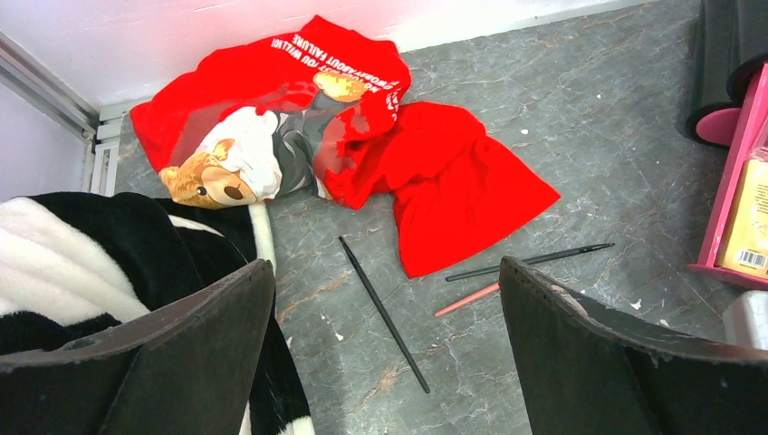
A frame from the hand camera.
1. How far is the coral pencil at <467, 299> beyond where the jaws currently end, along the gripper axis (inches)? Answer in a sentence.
To be level with the coral pencil at <467, 299>, the gripper must still advance 3.5 inches.
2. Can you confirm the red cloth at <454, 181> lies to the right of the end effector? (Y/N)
Y.
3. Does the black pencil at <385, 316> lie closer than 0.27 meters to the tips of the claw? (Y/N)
Y.
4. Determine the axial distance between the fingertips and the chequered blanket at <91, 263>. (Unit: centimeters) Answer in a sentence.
The forward offset of the chequered blanket at <91, 263> from the gripper's fingertips along the approach axis is 2.9 centimeters.
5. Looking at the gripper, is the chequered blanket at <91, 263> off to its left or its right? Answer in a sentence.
Horizontally, the chequered blanket at <91, 263> is offset from the gripper to the left.
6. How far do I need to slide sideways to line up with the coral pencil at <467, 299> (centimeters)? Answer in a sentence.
Lining my fingers up with the coral pencil at <467, 299> takes a sideways move of 7.3 centimeters right.
